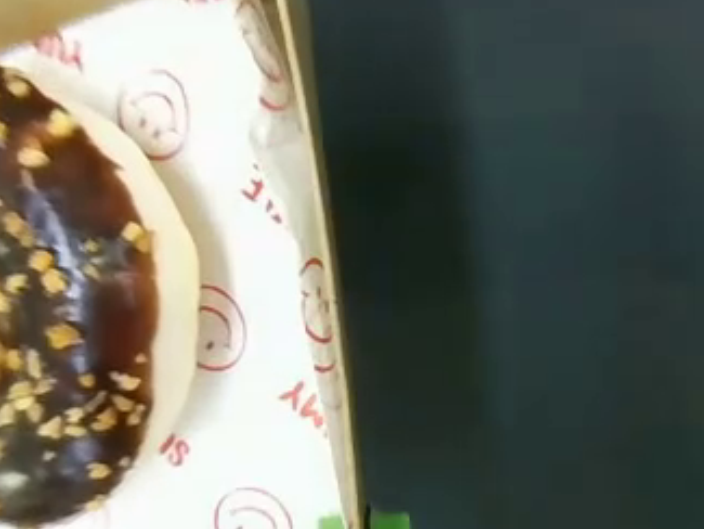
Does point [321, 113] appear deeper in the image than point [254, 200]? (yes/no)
Yes.
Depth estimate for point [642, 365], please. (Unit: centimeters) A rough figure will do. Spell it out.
Twenty-two centimetres.
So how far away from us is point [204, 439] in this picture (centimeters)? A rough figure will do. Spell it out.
Sixteen centimetres.
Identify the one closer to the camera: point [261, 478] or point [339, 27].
Point [261, 478].
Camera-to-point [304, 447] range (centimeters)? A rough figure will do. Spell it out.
Sixteen centimetres.
